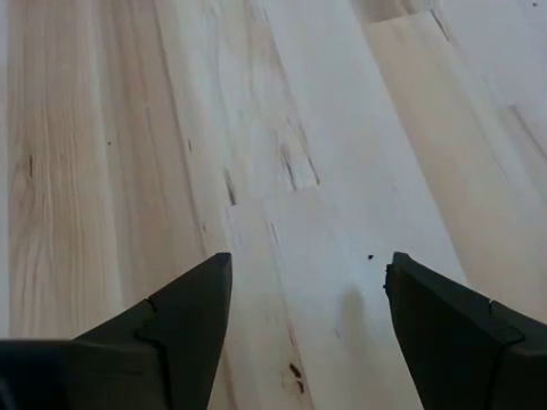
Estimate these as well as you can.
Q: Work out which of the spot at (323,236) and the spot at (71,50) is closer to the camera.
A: Looks like the spot at (323,236).
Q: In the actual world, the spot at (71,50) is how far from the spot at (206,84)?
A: approx 7.3 centimetres
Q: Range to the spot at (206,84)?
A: That's 17.5 centimetres.
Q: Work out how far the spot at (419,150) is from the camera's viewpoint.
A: Maybe 16.1 centimetres.
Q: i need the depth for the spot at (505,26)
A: About 18.4 centimetres.
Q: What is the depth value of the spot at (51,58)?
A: 18.2 centimetres or so.
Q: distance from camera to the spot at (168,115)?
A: Approximately 16.9 centimetres.
